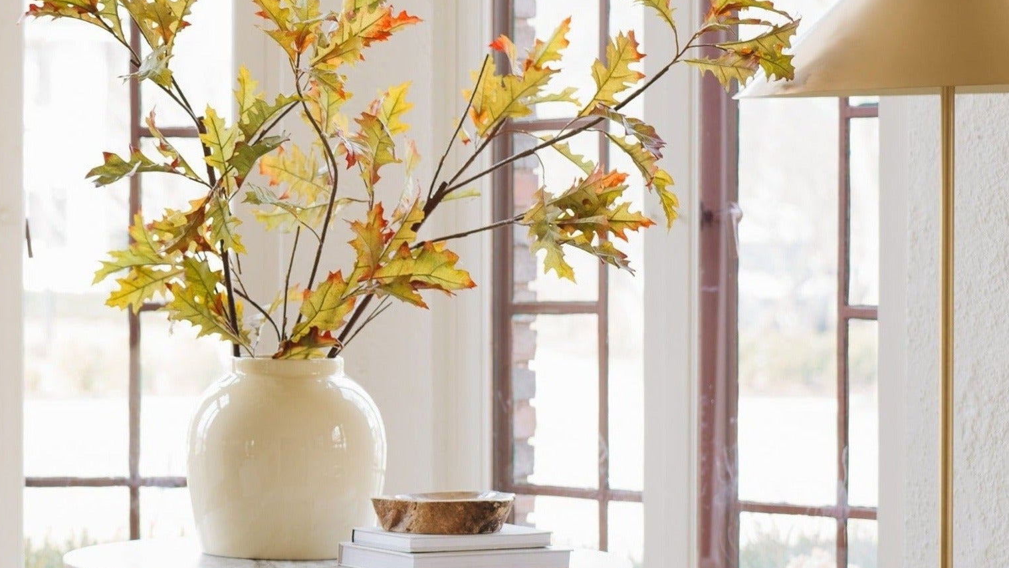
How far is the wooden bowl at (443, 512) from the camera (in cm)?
336.5
